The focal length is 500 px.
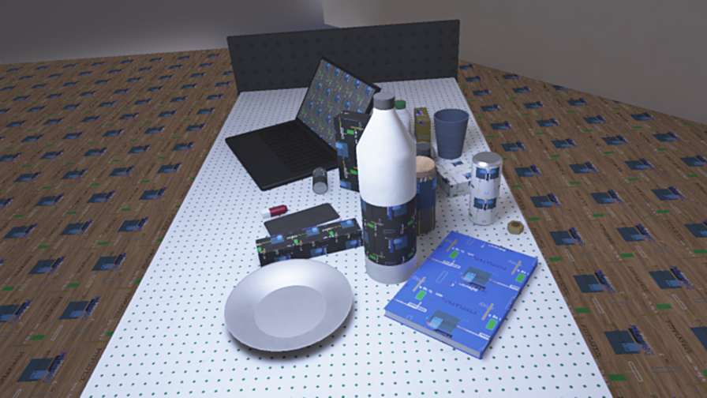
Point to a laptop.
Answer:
(306, 133)

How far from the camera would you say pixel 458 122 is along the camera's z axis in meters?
1.111

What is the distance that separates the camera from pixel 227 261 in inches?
35.92

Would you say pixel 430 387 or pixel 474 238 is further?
pixel 474 238

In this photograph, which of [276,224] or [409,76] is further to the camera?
[409,76]

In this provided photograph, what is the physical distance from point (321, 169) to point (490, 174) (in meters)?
0.387

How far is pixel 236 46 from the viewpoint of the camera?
1579mm

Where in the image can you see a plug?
(274, 211)

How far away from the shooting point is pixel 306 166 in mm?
1169

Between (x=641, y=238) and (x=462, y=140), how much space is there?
147.6 centimetres

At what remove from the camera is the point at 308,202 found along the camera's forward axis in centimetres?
106.1

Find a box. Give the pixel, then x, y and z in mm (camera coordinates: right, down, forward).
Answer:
[422,125], at (164, -175, 1195)

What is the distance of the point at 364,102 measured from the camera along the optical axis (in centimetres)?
115.9

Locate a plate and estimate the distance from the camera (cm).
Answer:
(288, 305), 80.2 cm

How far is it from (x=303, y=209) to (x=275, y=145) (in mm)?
309

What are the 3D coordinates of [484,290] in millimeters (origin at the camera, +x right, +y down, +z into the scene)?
(204, 143, 780)

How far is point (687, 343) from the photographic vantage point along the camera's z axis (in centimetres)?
170.9

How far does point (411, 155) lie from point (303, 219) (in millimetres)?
346

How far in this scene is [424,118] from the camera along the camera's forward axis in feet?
3.953

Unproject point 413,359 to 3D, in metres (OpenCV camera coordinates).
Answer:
(0.084, 0.223, 0.699)

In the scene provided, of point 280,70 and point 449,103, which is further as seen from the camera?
point 280,70
